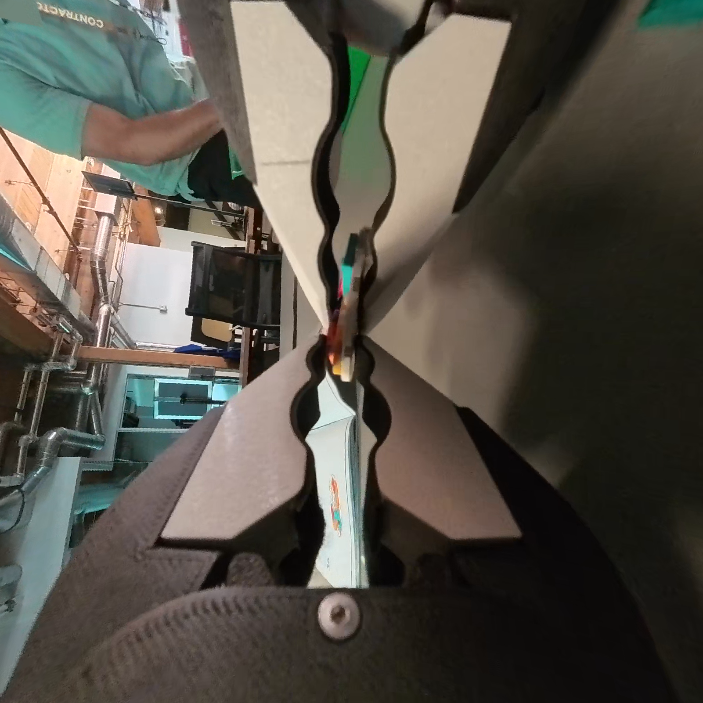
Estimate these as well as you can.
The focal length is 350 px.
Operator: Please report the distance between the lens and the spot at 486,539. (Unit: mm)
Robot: Approximately 62 millimeters.
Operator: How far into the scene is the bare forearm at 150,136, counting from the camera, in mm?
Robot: Looks like 830 millimeters.
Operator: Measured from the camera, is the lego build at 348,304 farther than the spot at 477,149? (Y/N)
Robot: Y.
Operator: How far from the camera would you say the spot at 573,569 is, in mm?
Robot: Looks like 58 millimeters.
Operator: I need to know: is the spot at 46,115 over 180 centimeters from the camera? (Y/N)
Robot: N.
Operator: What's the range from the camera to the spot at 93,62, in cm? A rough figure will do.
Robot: About 84 centimeters from the camera.
